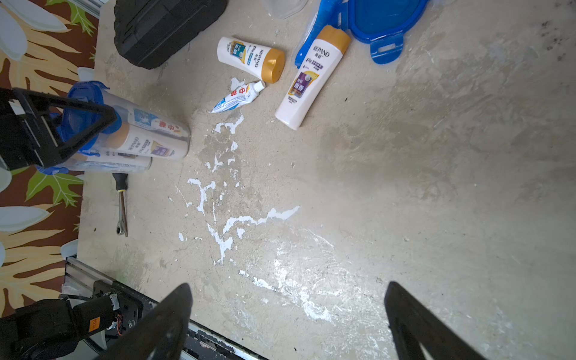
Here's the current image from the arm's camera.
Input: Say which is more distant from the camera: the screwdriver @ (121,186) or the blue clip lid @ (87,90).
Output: The more distant is the screwdriver.
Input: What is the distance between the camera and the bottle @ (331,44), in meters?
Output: The camera is 0.241 m from the bottle @ (331,44).
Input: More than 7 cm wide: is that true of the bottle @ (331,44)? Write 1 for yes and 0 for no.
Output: 0
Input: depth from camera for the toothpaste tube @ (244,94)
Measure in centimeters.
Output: It's roughly 31.3 cm from the lens.
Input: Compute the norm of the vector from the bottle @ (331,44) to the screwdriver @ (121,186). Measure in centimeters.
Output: 50.9 cm or so.
